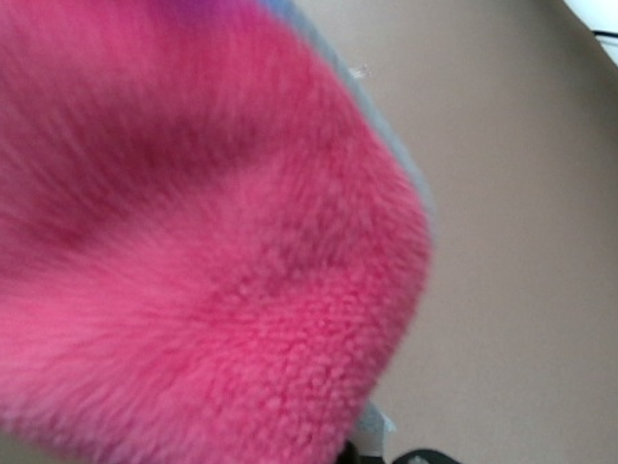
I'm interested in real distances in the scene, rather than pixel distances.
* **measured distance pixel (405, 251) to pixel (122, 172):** 3 inches
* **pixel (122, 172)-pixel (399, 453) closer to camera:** Pixel (122, 172)
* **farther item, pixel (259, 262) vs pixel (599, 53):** Pixel (599, 53)
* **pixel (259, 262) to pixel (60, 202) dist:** 2 inches
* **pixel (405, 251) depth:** 6 inches
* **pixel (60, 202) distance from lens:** 6 inches
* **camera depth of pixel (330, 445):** 5 inches
